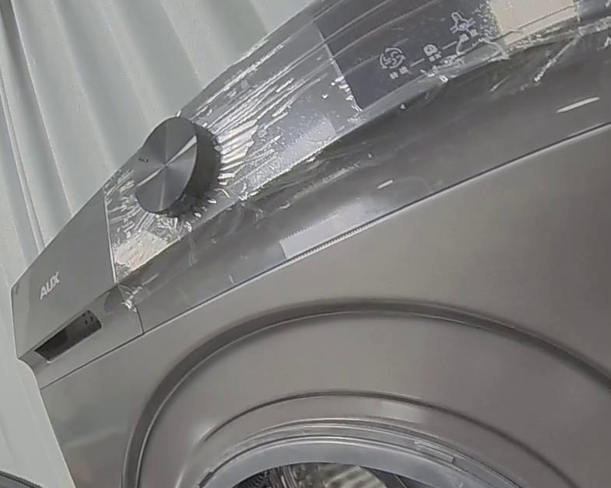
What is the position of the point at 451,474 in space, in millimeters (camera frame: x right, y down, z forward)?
(77, 106, 177)

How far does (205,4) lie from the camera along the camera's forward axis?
2.921 ft

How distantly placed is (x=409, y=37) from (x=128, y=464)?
0.355 m

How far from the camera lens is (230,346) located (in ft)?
0.789

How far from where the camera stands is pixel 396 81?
18.4cm

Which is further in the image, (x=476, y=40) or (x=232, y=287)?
(x=232, y=287)

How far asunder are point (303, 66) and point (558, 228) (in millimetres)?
137

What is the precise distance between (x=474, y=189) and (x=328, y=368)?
11.3cm

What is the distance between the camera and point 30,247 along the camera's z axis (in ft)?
3.799

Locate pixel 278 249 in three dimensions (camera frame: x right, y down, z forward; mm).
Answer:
(-14, 3, 215)

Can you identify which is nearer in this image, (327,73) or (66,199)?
(327,73)

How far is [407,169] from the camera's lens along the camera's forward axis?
0.187 meters

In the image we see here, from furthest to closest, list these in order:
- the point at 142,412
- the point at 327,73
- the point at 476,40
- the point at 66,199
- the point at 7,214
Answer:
1. the point at 7,214
2. the point at 66,199
3. the point at 142,412
4. the point at 327,73
5. the point at 476,40

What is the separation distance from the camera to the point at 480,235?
17.5 cm

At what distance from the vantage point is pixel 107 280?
26.9cm

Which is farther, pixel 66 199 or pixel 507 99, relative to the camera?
pixel 66 199

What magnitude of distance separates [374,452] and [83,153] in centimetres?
111.7

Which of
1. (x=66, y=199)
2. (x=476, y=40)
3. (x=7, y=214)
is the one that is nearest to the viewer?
(x=476, y=40)

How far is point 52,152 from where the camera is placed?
3.647ft

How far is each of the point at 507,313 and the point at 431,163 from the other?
70mm

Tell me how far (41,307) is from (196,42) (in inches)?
30.14

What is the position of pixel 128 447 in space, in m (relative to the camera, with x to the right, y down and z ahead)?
(-0.144, 0.166, 0.285)

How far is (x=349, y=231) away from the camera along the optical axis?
0.652 ft
